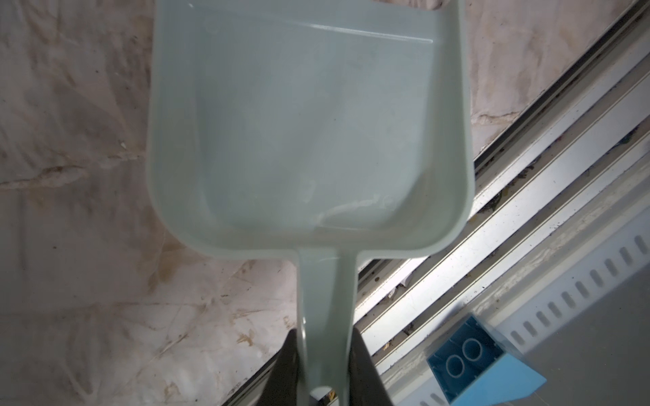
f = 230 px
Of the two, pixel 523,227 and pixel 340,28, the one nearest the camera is pixel 340,28.
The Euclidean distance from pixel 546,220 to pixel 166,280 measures 25.9 cm.
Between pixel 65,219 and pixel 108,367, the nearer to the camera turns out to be pixel 65,219.
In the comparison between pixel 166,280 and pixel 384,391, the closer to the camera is pixel 384,391.
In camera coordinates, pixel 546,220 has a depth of 15.2 cm.
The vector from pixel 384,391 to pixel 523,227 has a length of 15.4 cm.
